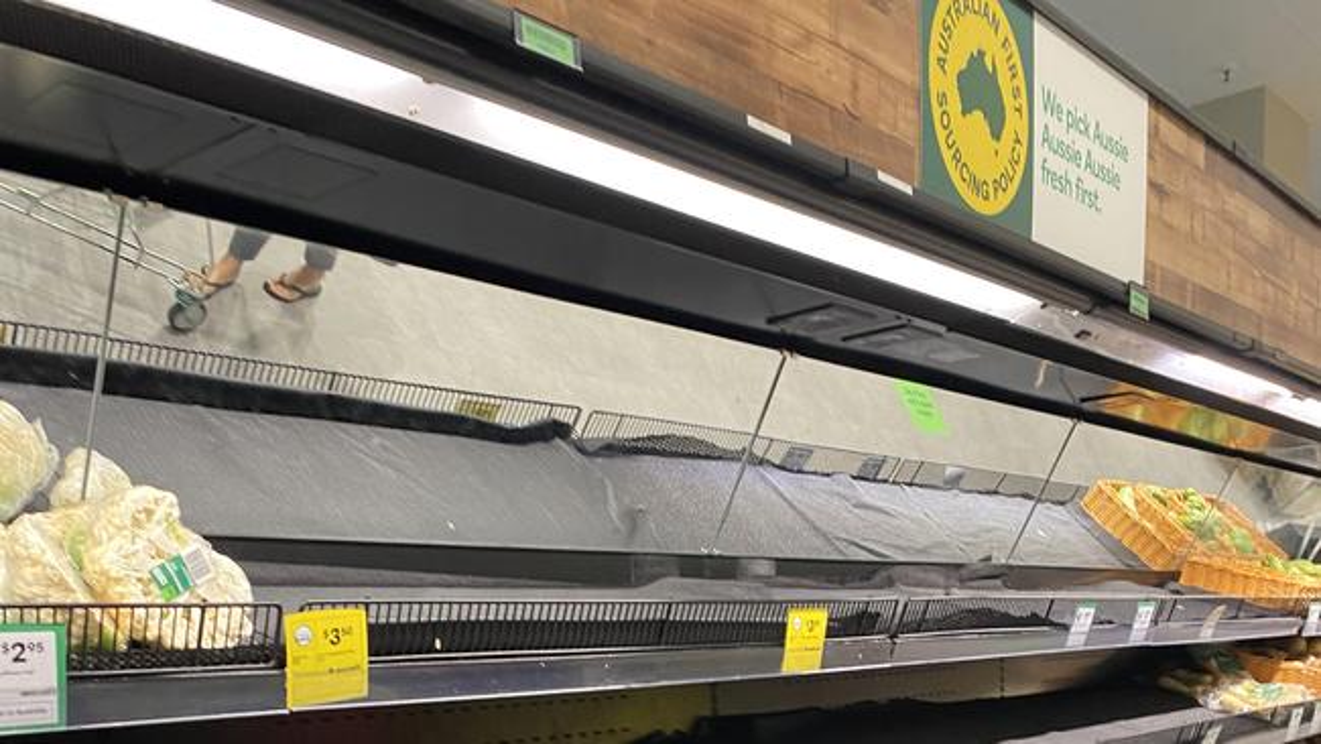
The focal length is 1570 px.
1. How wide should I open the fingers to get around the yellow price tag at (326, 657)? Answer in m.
0.09 m
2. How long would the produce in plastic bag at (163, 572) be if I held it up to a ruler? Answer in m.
0.21 m
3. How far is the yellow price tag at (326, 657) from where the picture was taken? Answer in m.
1.62 m
